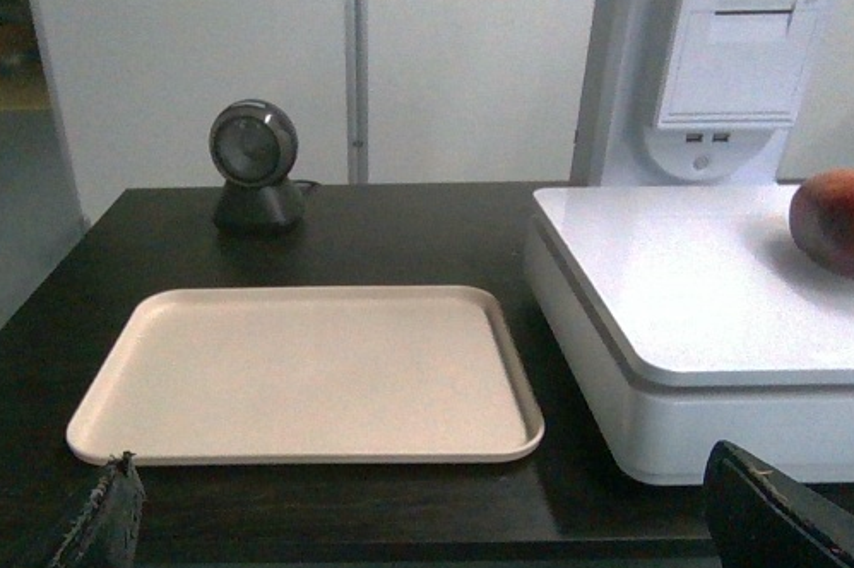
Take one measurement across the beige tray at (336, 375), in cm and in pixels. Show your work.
Actual size ≈ 29.8 cm
Edge pixels: (95, 378), (522, 373)
Size in pixels = √((522 - 95)² + (378 - 373)²) = 427 px
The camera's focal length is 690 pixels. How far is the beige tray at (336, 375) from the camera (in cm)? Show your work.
Distance = focal length × actual size / size in pixels = 690 × 29.8 / 427 = 48.2 cm
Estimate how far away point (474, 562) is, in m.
0.365
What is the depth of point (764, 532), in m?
0.086
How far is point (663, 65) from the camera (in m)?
0.571
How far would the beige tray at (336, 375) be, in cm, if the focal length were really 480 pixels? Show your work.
Distance = focal length × actual size / size in pixels = 480 × 29.8 / 427 = 33.5 cm
